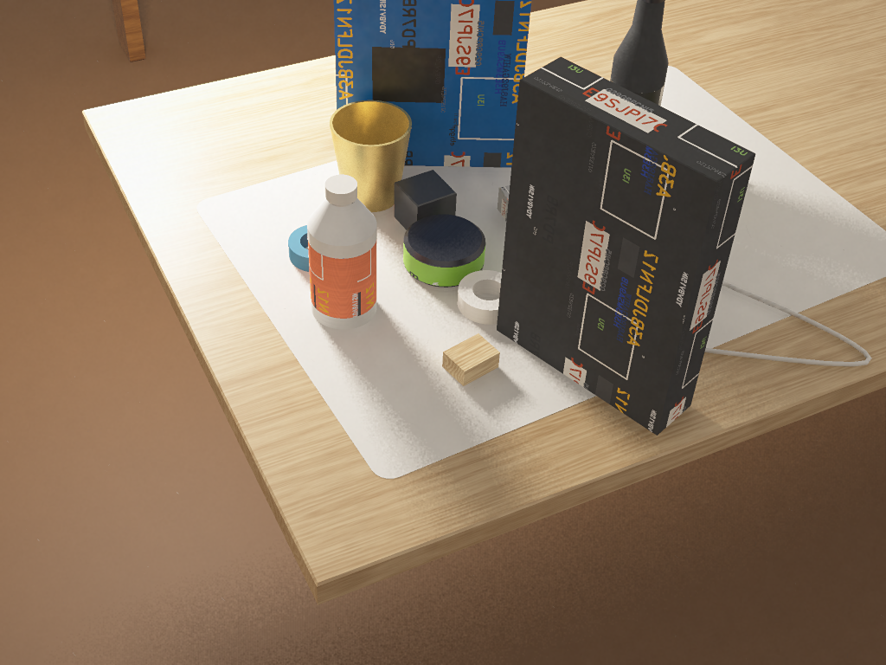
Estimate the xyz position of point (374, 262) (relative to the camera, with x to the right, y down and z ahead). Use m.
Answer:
(-0.066, -0.067, 1.174)

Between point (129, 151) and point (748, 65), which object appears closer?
point (129, 151)

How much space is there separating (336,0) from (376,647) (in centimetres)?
86.9

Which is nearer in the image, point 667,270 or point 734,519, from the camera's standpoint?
point 667,270

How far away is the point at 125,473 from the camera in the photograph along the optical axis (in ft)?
6.123

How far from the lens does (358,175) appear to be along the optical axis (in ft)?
4.271

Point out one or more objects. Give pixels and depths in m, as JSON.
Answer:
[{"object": "cup", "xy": [371, 159], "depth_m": 1.282}]

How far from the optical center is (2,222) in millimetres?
2293

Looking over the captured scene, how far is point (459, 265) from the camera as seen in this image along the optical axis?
123.5 cm

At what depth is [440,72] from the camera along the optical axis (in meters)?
1.323

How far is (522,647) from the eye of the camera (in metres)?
1.671

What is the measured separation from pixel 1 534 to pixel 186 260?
28.59 inches

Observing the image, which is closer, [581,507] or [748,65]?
[748,65]

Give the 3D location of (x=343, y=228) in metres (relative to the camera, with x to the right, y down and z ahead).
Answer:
(-0.092, -0.096, 1.130)

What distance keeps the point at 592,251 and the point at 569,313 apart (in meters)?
0.082

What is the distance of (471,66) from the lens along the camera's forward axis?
4.328 ft

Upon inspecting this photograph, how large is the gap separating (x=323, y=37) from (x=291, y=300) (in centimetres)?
172.1

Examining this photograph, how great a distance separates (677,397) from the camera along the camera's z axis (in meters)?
1.107
